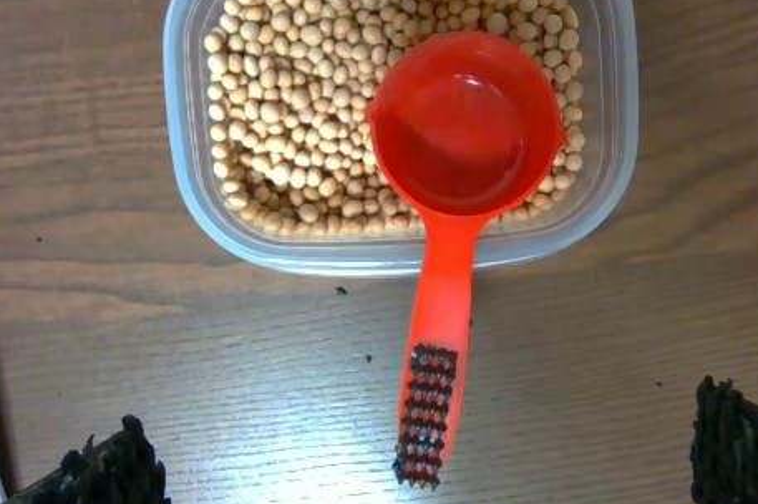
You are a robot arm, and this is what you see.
Relative to my fingertips, how far to the side is the scoop? Roughly is fine. Say it as you would aloud. right: twenty-two millimetres
Determine the axial distance between the fingertips and the scoop. Roughly is fine. Say it as you would aloud. one hundred twenty-four millimetres
